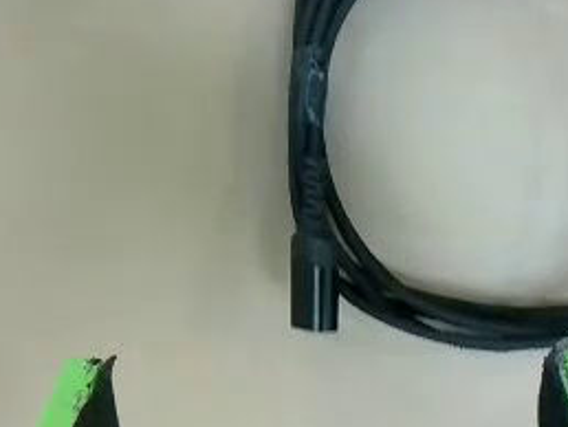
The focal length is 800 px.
[request] The point at column 296, row 423 is how far from the camera? Use cm. No need to be exact.
[reply] Depth: 30cm.
[request] Is the point at column 423, row 324 in excess of 60cm from the lens? Write 1 for yes and 0 for no.
[reply] 0
[request] Depth reading at the point at column 31, row 412? Use cm. No need to be exact.
[reply] Roughly 30cm.
